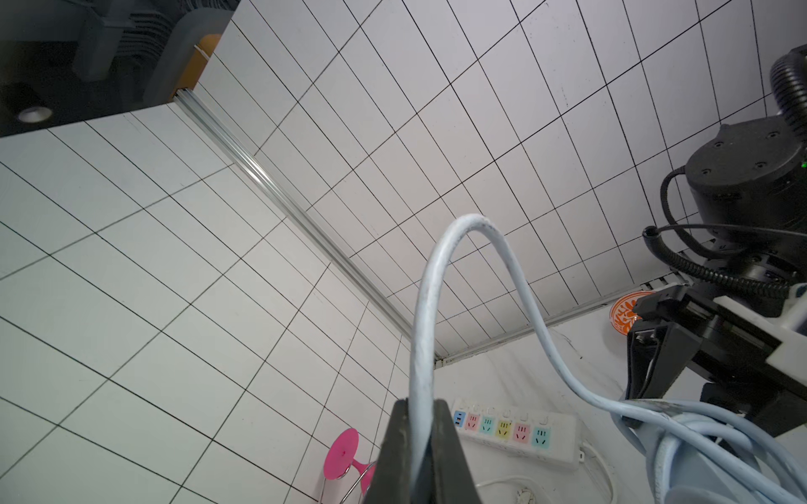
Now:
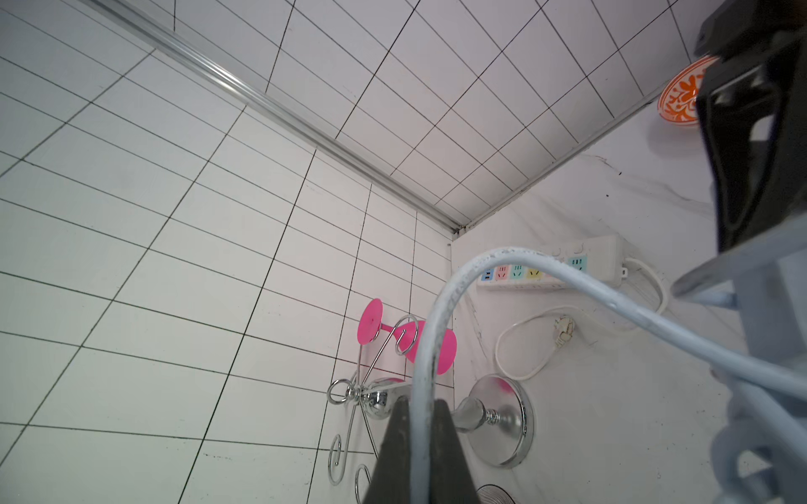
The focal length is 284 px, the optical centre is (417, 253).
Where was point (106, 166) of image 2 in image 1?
[159, 249]
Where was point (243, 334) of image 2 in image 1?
[212, 439]
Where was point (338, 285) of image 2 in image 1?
[315, 399]
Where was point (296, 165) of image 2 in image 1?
[310, 273]
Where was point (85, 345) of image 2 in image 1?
[62, 425]
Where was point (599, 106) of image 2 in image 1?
[567, 293]
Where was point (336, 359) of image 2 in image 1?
[290, 487]
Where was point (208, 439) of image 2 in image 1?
out of view
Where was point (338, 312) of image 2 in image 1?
[307, 430]
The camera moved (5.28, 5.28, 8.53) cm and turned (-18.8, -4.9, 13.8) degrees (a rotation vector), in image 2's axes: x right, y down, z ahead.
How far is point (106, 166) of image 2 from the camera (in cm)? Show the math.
In image 1: (159, 249)
Lens distortion: small
Corrected for the turn = (159, 249) rotated by (18.8, 4.9, -13.8) degrees = (190, 215)
Shift in x = 190 − 106 = 84 px
Pixels from centre = 190 − 417 = -227 px
Depth = (focal length × move right − pixels from centre × move ahead) ÷ shift = (284 × 5.28 − (-227) × 8.53) ÷ 84 = (1499.52 − (-1936.31)) ÷ 84 = 3435.83 ÷ 84 = 40.9 cm
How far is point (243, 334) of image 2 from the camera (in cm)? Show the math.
In image 1: (212, 439)
Lens distortion: small, but non-square pixels can throw off triangulation
Estimated depth ≈ 44.3 cm
